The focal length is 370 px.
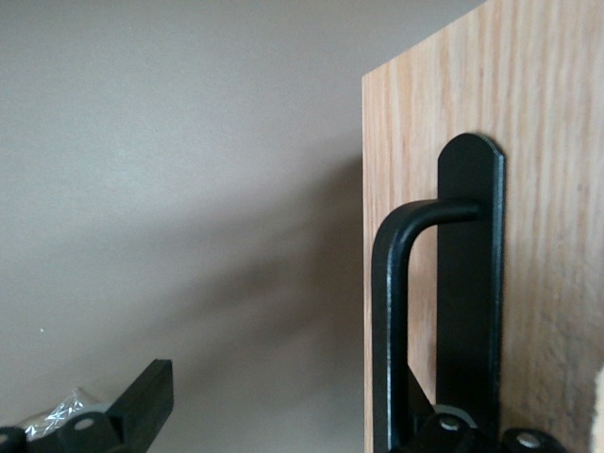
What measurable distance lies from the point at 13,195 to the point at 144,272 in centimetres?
11.6

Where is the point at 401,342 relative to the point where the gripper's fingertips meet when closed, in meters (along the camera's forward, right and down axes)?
(-0.054, 0.041, -0.019)

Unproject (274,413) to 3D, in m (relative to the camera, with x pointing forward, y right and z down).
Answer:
(0.378, -0.032, 0.189)

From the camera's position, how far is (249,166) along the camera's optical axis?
339 millimetres

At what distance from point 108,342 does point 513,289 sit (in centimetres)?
33.1

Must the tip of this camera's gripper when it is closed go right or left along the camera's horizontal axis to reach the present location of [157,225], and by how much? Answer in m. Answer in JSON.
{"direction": "left", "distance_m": 0.119}

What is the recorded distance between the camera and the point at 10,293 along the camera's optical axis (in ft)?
0.980

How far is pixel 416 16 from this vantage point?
36.3 cm

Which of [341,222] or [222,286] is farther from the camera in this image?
[341,222]

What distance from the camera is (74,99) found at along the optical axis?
294 mm

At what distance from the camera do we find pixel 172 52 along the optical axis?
0.309 meters

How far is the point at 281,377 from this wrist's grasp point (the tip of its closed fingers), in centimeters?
23.3

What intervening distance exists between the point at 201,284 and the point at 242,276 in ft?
0.125

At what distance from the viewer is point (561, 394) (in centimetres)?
10.0

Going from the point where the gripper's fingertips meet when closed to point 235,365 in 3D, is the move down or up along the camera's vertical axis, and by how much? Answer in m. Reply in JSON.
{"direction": "down", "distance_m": 0.080}

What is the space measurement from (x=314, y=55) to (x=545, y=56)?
0.276 meters

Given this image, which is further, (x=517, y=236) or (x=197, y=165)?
(x=197, y=165)

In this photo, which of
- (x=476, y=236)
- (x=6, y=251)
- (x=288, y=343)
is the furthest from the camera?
(x=288, y=343)

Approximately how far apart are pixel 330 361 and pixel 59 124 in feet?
1.091

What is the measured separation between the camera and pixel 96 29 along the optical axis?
11.51 inches

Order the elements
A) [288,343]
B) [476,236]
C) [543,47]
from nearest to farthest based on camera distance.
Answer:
[543,47], [476,236], [288,343]

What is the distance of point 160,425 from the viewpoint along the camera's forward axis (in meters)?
0.136

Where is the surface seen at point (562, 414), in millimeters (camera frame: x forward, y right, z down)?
(100, 71, 50)

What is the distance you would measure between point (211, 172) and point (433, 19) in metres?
0.271

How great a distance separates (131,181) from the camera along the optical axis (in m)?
0.313

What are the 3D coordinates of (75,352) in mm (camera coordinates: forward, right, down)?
(318, -201, 106)
